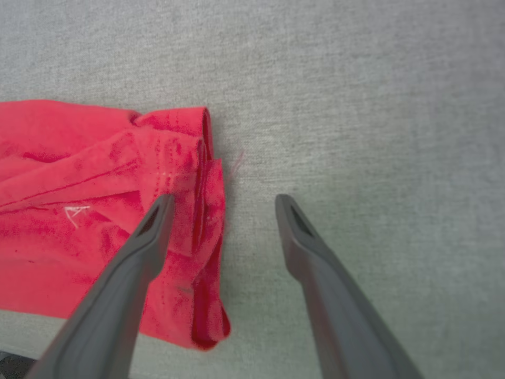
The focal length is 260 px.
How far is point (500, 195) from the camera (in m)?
0.099
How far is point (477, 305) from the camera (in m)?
0.099
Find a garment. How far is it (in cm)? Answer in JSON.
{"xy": [27, 180], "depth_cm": 13.4}
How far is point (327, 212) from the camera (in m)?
0.115
